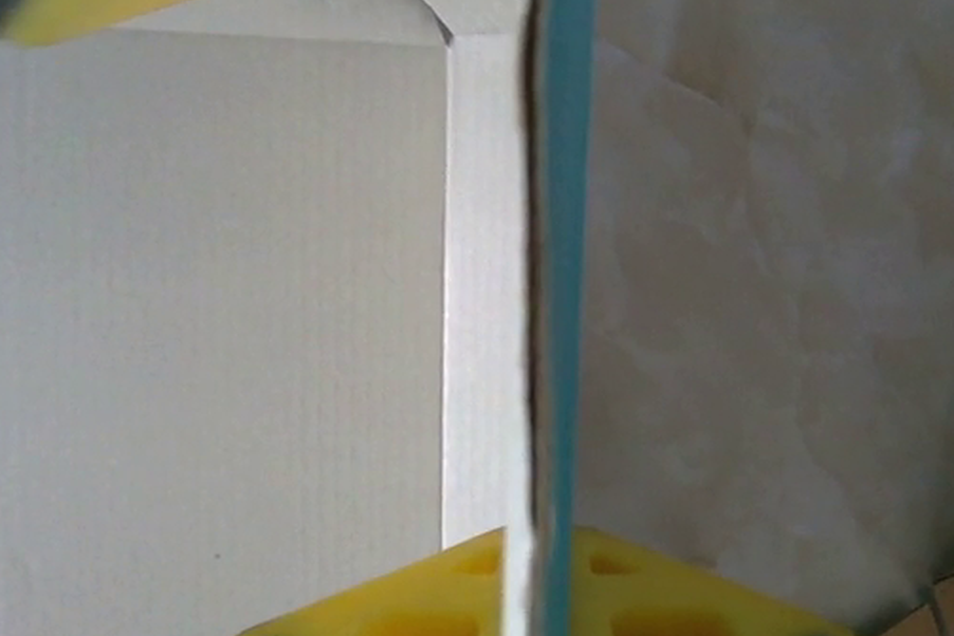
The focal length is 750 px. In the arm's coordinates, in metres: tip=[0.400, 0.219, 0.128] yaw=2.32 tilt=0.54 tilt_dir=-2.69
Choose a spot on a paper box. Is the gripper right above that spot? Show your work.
Paper box: at (179, 293)
Going straight down, the gripper lands at: (469, 437)
Offset right in the picture ≈ -0.077 m
Offset up in the picture ≈ 0.039 m
Picture right, in the arm's axes = (cos(yaw), sin(yaw)) = (cos(2.32), sin(2.32)) = (-0.681, 0.732)
Picture up, in the arm's axes = (-sin(yaw), cos(yaw)) = (-0.732, -0.681)
Move = offset right · picture right + offset up · picture up = -0.077 · (-0.681, 0.732) + 0.039 · (-0.732, -0.681) = (0.024, -0.083) m
Target = tip + move = (0.400, 0.219) + (0.024, -0.083) = (0.424, 0.136) m
Distance to move = √(0.024² + (-0.083)²) = 0.086 m
Lined up (within 0.02 m)? 0.086 ≥ 0.02, so no
